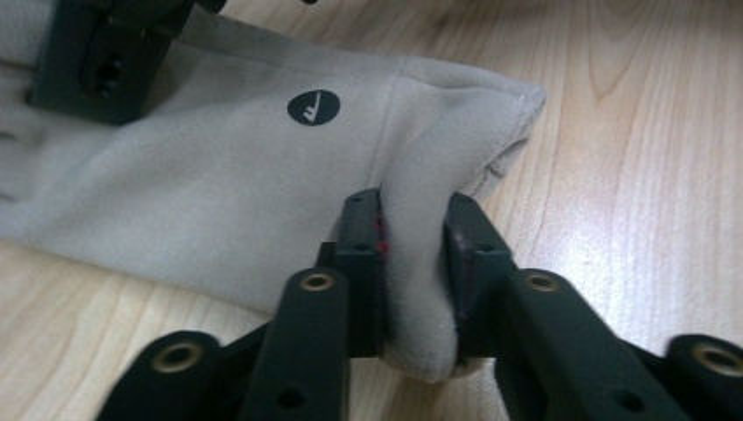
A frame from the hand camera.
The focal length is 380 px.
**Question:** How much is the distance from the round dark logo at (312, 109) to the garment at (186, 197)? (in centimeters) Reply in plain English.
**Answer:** 4.8 cm or so.

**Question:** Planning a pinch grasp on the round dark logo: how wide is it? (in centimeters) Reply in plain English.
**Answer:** 1.7 cm, roughly.

